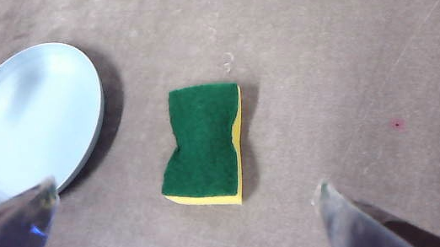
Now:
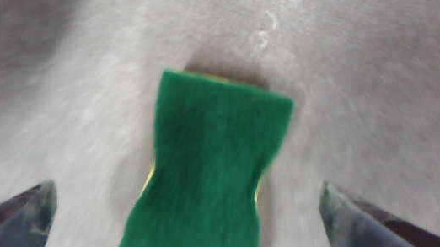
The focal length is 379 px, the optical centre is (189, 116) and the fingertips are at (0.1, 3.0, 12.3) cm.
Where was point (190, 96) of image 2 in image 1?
[182, 98]
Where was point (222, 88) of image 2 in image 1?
[196, 88]
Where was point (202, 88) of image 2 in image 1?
[187, 91]
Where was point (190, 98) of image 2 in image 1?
[182, 99]
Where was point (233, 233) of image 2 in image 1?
[219, 158]
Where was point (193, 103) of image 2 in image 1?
[184, 101]
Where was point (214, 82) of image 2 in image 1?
[192, 86]
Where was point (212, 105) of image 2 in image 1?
[193, 98]
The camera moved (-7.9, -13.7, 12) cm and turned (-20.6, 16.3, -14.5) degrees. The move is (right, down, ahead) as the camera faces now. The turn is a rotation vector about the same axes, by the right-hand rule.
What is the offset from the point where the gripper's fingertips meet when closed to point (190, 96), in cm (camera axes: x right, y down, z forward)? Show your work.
Same point in image 1: (182, 98)
Lens distortion: small
Corrected for the turn = (182, 98) rotated by (20.6, -16.3, 14.5) degrees = (89, -68)
Disparity in y = -68 - 96 = -164 px
Pixels from centre = -68 - 116 = -184 px
Depth = (focal length × move down - pixels from centre × move ahead) / disparity = (379 × (-13.7) - (-184) × 12) / (-164) = (-5192.3 - (-2208)) / (-164) = -2984.3 / (-164) = 18.2 cm
Right of the camera = (x - centre x) × depth / focal length = (190 - 189) × 18.2 / 379 = 0.0 cm
Down from the camera = (y - centre y) × depth / focal length = (96 - 116) × 18.2 / 379 = -1.0 cm
From the fingertips = (right, down, depth) - fingertips = (0.0, -1.0, 18.2) - (0.1, 3.0, 12.3) = (-0.1, -4.0, 5.9) cm
If I closed now, would that point be between the fingertips? no
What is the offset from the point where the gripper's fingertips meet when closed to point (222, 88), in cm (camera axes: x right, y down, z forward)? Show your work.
Same point in image 1: (196, 88)
Lens distortion: small
Corrected for the turn = (196, 88) rotated by (20.6, -16.3, 14.5) degrees = (108, -74)
Disparity in y = -74 - 88 = -162 px
Pixels from centre = -74 - 116 = -190 px
Depth = (focal length × move down - pixels from centre × move ahead) / disparity = (379 × (-13.7) - (-190) × 12) / (-162) = (-5192.3 - (-2280)) / (-162) = -2912.3 / (-162) = 18.0 cm
Right of the camera = (x - centre x) × depth / focal length = (222 - 189) × 18.0 / 379 = 1.6 cm
Down from the camera = (y - centre y) × depth / focal length = (88 - 116) × 18.0 / 379 = -1.3 cm
From the fingertips = (right, down, depth) - fingertips = (1.6, -1.3, 18.0) - (0.1, 3.0, 12.3) = (1.5, -4.3, 5.7) cm
If I closed now, would that point be between the fingertips? no
